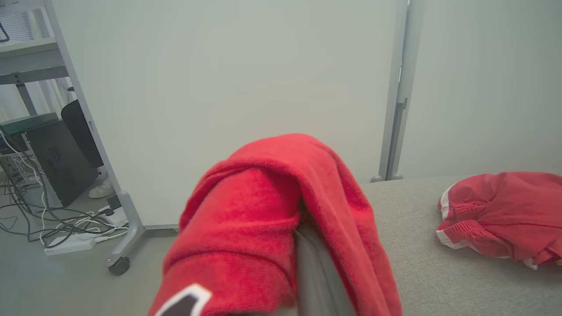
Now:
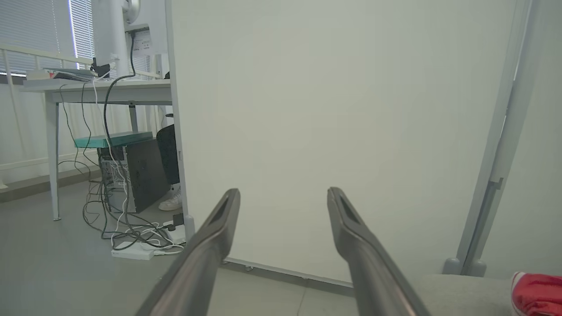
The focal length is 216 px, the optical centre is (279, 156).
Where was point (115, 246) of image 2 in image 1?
[47, 245]
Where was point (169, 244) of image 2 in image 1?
[111, 228]
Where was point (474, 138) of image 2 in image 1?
[382, 65]
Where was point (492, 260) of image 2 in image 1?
[407, 171]
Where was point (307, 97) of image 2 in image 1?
[224, 39]
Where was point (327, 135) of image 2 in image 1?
[252, 80]
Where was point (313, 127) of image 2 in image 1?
[237, 72]
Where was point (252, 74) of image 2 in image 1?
[156, 18]
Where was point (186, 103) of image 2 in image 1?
[83, 63]
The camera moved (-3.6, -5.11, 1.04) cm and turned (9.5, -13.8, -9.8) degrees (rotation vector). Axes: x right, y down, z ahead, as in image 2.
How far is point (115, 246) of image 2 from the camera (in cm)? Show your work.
Same point in image 1: (47, 245)
Lens distortion: too large to triangulate
Estimated depth ~ 97.4 cm
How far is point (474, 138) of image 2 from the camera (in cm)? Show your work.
Same point in image 1: (382, 65)
Lens distortion: too large to triangulate
Estimated depth ~ 54.0 cm
